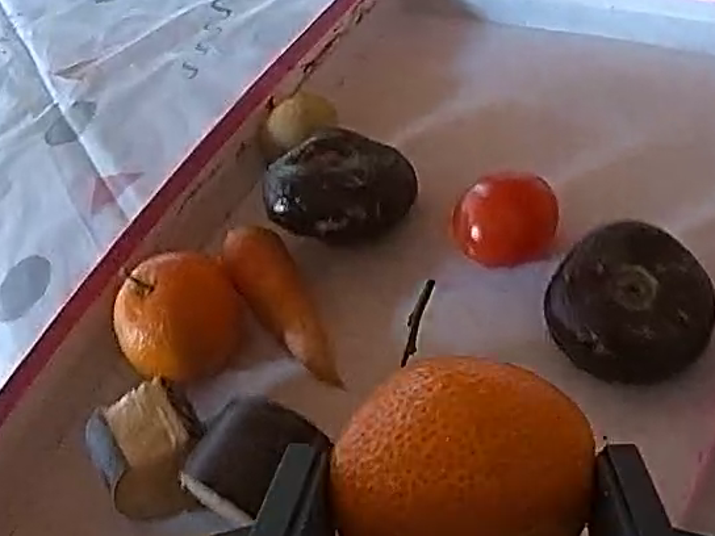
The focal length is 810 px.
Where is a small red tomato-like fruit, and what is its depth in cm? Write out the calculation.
Pixel: (510, 213)
Edges: (454, 220), (557, 220)
Span in pixels = 557 - 454 = 103 px
True span ≈ 3.0 cm
Distance from the camera = focal length · true span / span in pixels = 810 · 3.0 / 103 = 23.6 cm
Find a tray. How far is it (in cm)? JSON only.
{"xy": [663, 100], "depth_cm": 27.2}
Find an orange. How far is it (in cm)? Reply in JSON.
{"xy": [465, 461], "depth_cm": 10.5}
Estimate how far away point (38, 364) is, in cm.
22.5
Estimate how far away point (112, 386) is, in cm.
24.3
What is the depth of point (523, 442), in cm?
10.7
